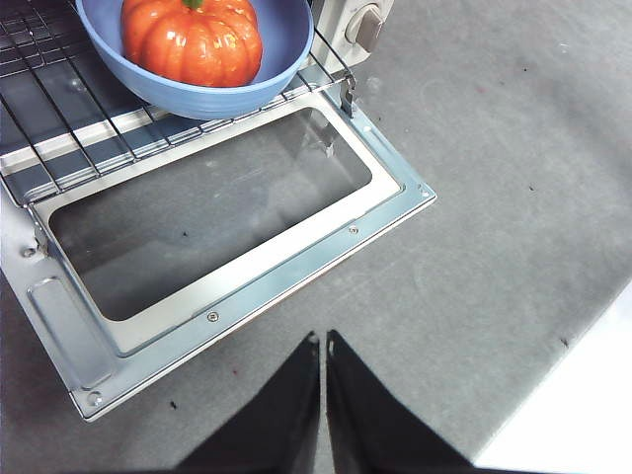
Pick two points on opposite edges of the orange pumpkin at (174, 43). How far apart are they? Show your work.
Physical size: about 8.4 cm
Endpoints: (123, 43), (261, 43)
Size in the image = 261 - 123 = 138 px
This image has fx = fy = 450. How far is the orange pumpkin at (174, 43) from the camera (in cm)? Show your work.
Depth = focal length * physical size / size in the image = 450 * 8.4 / 138 = 27.4 cm
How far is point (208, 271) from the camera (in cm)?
33.7
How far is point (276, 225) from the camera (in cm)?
37.0
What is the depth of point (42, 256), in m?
0.270
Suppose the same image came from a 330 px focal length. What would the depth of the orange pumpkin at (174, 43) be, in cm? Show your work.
Depth = focal length * physical size / size in the image = 330 * 8.4 / 138 = 20.1 cm
